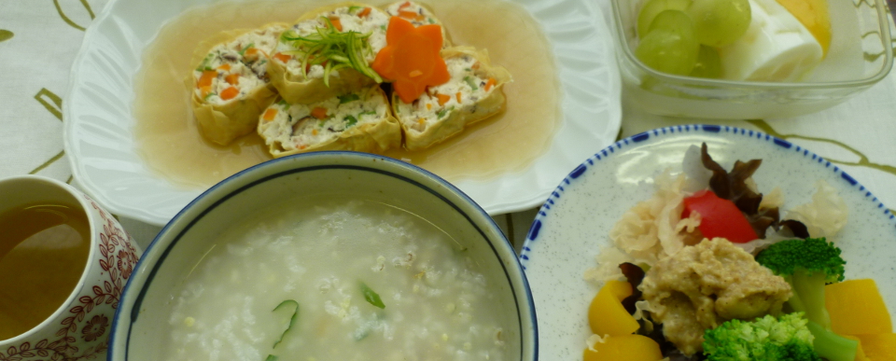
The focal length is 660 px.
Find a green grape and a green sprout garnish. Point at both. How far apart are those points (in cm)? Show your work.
Green grape: at (668, 51), depth ~ 26.0 cm
Green sprout garnish: at (331, 50), depth ~ 27.3 cm
Difference across the image ~ 13.4 cm
Depth difference = 27.3 - 26.0 = 1.3 cm
Straight-line distance = sqrt(difference across the image**2 + depth difference**2) = sqrt(13.4**2 + 1.3**2) = 13.5 cm
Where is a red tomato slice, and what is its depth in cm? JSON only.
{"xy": [719, 217], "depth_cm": 22.8}
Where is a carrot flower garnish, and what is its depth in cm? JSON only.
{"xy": [412, 59], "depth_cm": 27.4}
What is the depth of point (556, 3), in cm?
29.6
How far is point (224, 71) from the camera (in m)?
0.28
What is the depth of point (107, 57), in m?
0.28
